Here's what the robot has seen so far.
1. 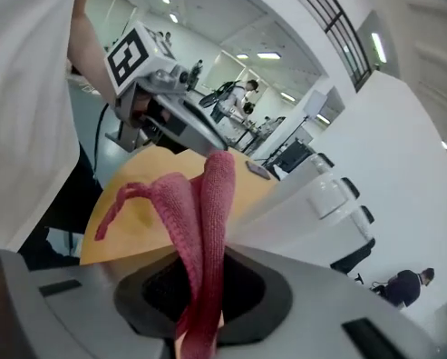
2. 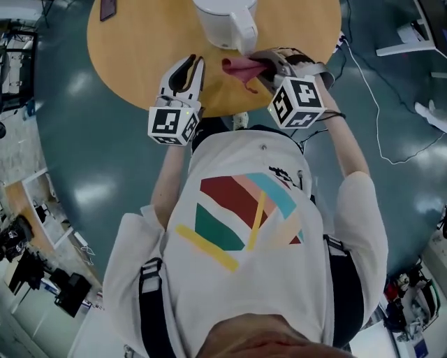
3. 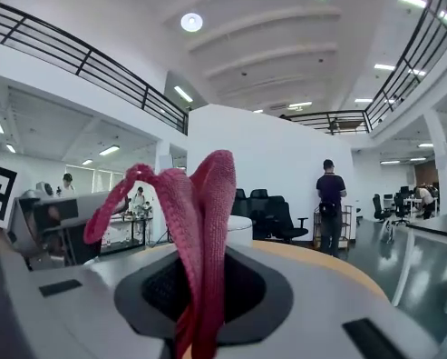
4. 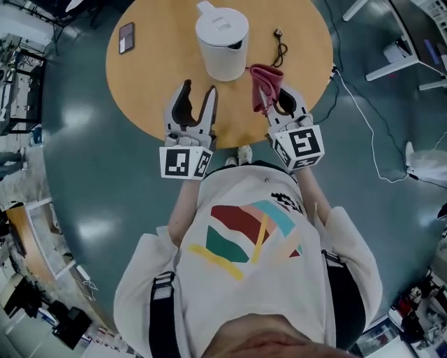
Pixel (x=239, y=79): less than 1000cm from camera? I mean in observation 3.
Yes.
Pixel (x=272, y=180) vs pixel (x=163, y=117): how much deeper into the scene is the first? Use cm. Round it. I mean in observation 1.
About 65cm.
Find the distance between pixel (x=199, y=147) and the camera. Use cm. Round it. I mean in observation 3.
About 381cm.
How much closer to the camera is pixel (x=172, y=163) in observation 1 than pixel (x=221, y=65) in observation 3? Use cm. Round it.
459cm.
